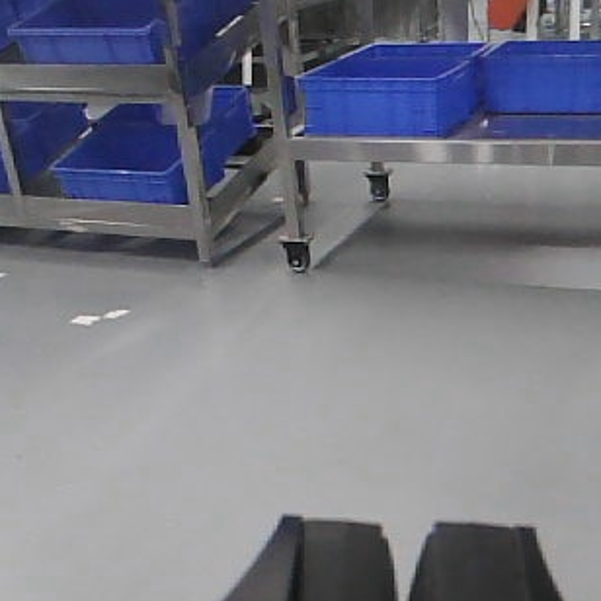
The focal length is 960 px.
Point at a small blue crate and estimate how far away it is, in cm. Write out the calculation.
Position in the image: (393, 88)
Endpoints: (303, 89), (479, 89)
Size in pixels = 479 − 303 = 176 px
Real size ≈ 50.0 cm
Distance = focal length × real size / size in pixels = 960 × 50.0 / 176 = 272.7 cm
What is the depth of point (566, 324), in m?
2.309
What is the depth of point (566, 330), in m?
2.287
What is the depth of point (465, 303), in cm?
246.5
